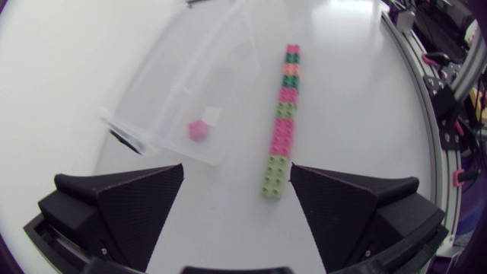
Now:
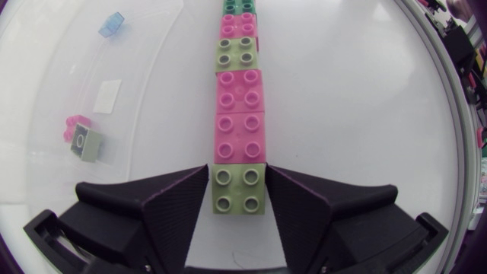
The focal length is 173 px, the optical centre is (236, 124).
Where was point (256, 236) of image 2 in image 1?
[277, 194]
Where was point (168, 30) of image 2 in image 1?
[251, 87]
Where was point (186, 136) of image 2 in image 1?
[256, 145]
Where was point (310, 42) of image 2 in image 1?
[323, 108]
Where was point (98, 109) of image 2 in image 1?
[204, 122]
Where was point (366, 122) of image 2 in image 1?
[342, 153]
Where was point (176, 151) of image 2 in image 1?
[250, 151]
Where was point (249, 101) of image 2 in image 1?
[287, 133]
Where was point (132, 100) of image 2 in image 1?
[229, 122]
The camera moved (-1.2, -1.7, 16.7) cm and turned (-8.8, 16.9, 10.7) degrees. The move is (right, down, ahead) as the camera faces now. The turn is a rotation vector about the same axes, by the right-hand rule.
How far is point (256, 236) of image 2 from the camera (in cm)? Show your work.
Same point in image 1: (277, 194)
Lens distortion: too large to triangulate
Depth by eye: about 10.4 cm
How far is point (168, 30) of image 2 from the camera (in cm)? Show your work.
Same point in image 1: (251, 87)
Lens distortion: too large to triangulate
Depth by eye: about 16.7 cm
